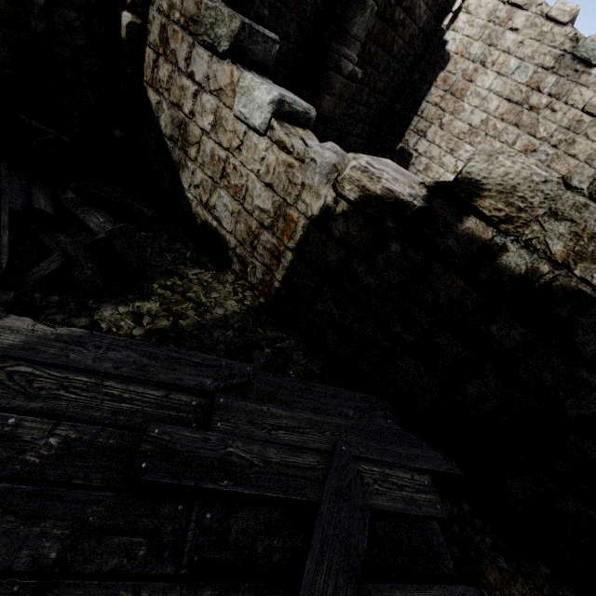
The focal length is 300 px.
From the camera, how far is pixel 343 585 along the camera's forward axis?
1.82 meters

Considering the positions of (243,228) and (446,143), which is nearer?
(243,228)

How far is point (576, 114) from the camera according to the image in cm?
833

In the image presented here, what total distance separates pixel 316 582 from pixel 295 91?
9.09 metres

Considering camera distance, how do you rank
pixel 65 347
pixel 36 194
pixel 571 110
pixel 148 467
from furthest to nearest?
1. pixel 571 110
2. pixel 36 194
3. pixel 65 347
4. pixel 148 467

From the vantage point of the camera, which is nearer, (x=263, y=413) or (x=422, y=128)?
(x=263, y=413)

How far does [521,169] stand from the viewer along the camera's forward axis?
224 centimetres

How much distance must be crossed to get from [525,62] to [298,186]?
1013 centimetres

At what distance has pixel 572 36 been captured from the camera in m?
8.06

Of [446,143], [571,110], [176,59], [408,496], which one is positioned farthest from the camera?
[446,143]

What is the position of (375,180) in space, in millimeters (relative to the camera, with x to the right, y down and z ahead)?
(757, -1147, 2902)

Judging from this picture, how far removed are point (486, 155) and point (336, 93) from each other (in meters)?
6.58

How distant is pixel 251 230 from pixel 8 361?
282 cm

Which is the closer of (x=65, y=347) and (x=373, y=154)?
(x=65, y=347)

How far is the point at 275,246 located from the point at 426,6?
10.0 m

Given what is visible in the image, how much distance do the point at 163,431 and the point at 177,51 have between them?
5.01m

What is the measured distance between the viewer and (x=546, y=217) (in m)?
2.26

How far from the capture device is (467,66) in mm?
9547

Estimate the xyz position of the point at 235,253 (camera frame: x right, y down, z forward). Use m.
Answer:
(-0.94, -0.66, 4.46)

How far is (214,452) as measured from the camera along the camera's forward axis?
212cm

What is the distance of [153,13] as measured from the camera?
440cm

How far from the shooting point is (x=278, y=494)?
2.08m

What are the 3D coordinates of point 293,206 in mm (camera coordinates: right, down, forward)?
(-51, -1111, 3609)
